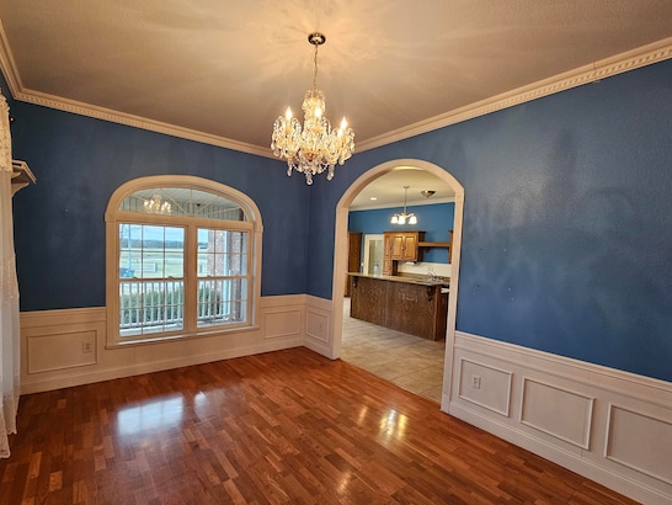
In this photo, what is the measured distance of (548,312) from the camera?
8.94 feet

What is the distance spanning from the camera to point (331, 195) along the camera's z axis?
479cm

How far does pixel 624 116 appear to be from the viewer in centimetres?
244

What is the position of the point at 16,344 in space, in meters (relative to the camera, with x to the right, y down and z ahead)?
(-2.45, 0.71, 2.42)

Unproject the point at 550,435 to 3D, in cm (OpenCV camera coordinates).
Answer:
(167, 144, 264)

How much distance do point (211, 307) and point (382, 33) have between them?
12.1ft

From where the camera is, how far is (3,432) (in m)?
1.88

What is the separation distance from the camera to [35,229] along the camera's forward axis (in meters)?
3.15

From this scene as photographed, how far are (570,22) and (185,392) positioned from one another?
167 inches

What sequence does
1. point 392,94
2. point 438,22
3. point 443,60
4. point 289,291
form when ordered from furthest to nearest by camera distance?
point 289,291 > point 392,94 > point 443,60 > point 438,22

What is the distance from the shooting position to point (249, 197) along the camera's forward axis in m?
4.56

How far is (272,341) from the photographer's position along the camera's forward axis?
15.9 feet

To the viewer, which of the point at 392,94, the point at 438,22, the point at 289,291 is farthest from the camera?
the point at 289,291

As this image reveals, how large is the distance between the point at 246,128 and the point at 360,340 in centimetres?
376

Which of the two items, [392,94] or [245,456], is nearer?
[245,456]

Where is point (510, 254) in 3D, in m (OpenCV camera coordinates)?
(1.49, 0.03, 2.97)

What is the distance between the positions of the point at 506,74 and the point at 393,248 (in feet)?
22.4

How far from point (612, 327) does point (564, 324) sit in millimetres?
284

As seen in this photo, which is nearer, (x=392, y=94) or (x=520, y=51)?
(x=520, y=51)

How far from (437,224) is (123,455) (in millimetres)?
7834

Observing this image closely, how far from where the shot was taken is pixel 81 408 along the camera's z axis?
114 inches

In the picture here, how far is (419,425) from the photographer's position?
119 inches

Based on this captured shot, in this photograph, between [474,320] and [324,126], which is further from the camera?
[474,320]
